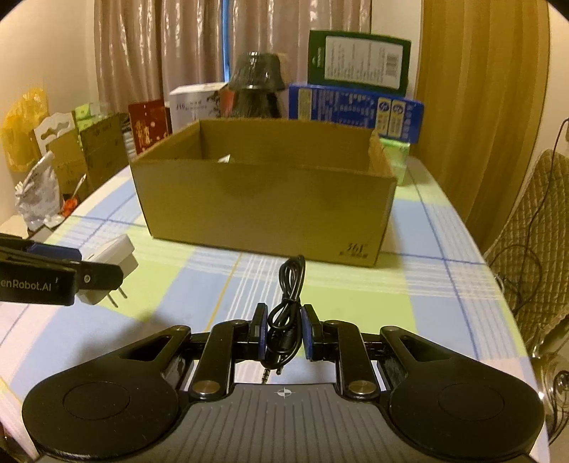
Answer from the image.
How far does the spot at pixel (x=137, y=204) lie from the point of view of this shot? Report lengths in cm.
46
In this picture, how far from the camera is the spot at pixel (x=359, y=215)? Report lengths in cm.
29
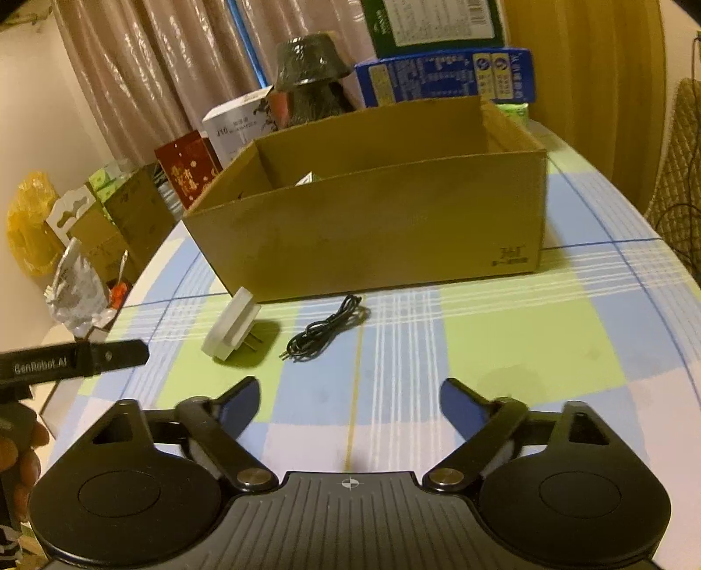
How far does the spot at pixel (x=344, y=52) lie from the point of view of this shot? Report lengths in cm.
44
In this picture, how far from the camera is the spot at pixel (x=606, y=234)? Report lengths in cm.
29
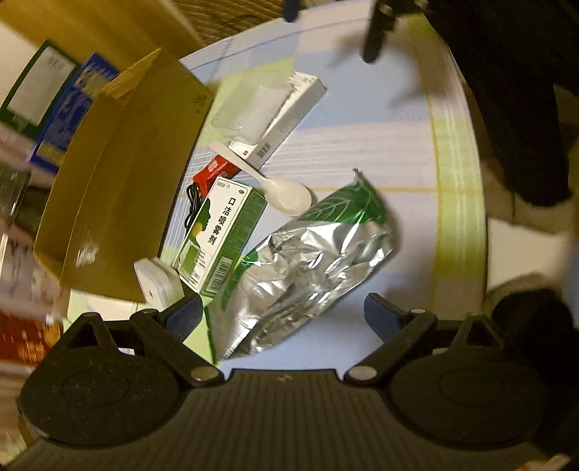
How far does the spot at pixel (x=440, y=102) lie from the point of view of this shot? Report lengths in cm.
22
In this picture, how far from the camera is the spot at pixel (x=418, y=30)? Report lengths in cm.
26
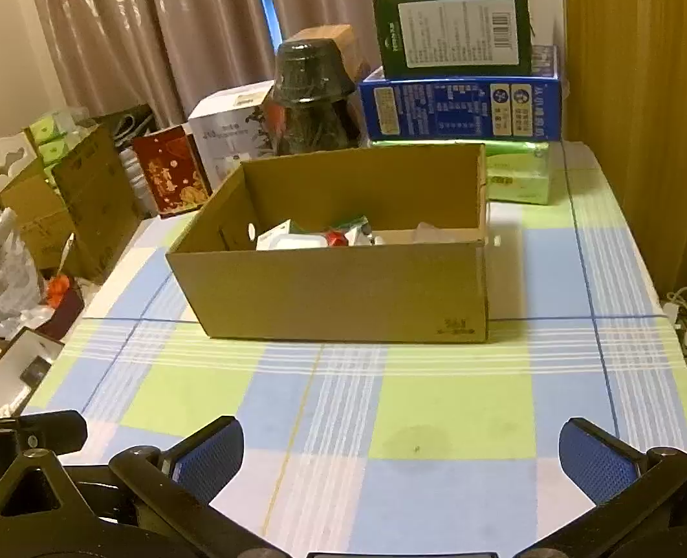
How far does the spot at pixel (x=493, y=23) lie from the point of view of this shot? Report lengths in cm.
53
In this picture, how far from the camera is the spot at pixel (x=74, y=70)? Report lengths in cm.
175
